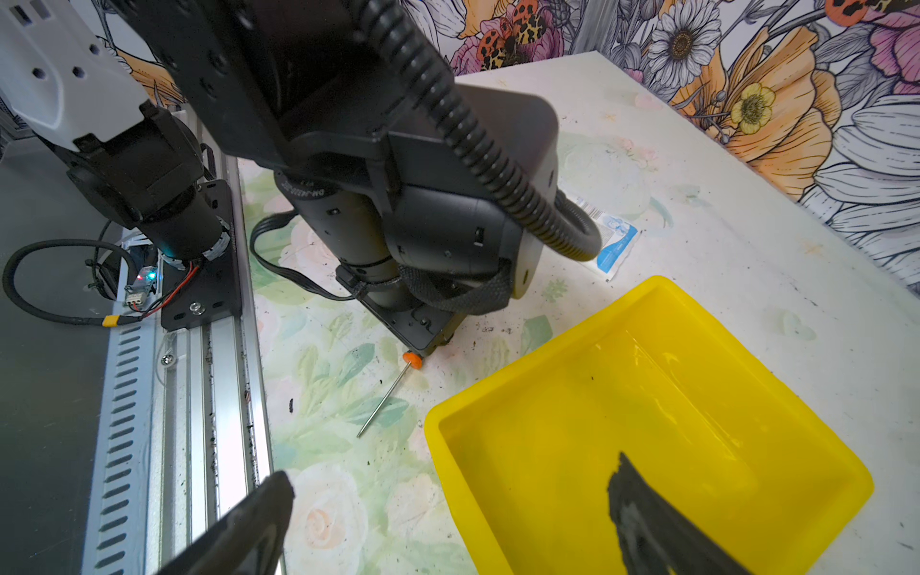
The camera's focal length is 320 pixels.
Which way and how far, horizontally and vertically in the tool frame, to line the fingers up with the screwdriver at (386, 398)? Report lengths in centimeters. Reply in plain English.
Move the gripper 5.6 cm left and 11.9 cm down.
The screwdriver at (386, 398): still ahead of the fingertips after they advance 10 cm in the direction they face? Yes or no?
yes
